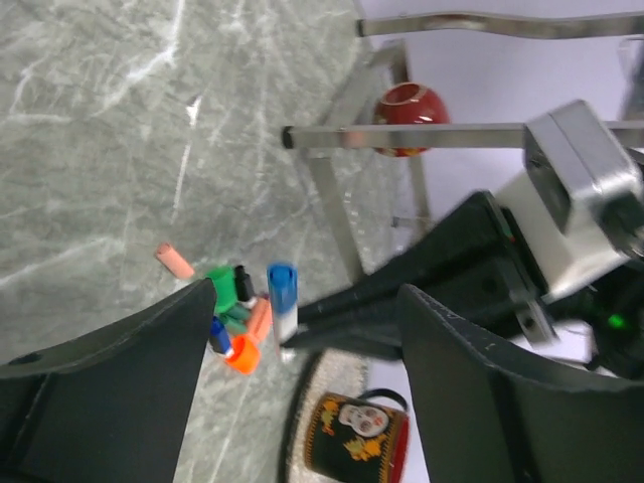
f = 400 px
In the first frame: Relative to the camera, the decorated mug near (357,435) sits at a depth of 18.8 inches.
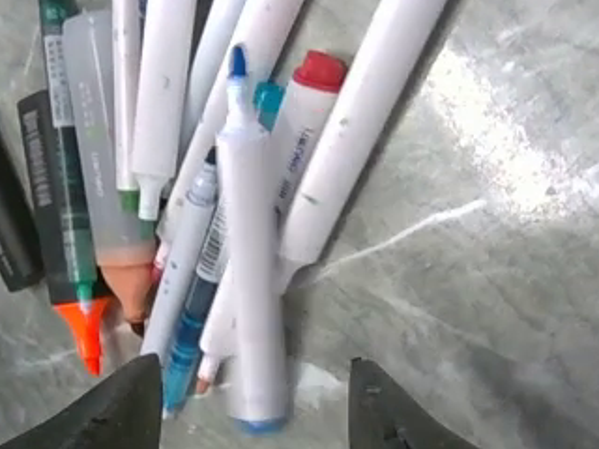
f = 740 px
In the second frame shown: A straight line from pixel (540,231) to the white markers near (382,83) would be 1.9 inches long.
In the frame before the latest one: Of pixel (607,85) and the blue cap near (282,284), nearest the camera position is the blue cap near (282,284).
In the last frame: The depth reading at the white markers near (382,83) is 6.8 inches.
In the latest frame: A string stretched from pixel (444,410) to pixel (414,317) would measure 1.0 inches.
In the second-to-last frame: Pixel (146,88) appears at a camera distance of 9.8 inches.
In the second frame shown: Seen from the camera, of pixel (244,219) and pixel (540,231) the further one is pixel (244,219).
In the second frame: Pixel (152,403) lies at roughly 5.5 inches from the camera.
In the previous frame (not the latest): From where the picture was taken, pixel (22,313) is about 7.7 inches away.
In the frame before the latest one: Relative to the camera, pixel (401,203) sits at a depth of 33.1 inches.
